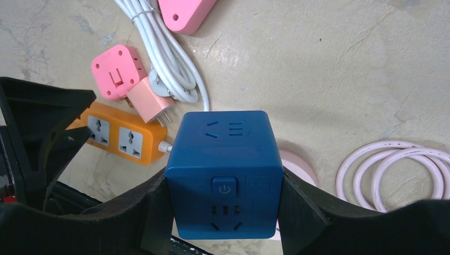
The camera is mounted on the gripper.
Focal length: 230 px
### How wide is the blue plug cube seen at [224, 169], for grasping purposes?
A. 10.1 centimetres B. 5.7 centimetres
B

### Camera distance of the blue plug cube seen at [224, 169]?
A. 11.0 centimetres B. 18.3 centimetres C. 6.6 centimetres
A

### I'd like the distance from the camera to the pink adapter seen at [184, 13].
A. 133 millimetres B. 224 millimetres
B

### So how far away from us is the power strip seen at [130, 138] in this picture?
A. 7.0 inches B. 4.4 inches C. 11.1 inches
C

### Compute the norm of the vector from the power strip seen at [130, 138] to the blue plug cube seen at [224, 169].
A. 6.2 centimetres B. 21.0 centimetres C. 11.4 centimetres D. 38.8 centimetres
B

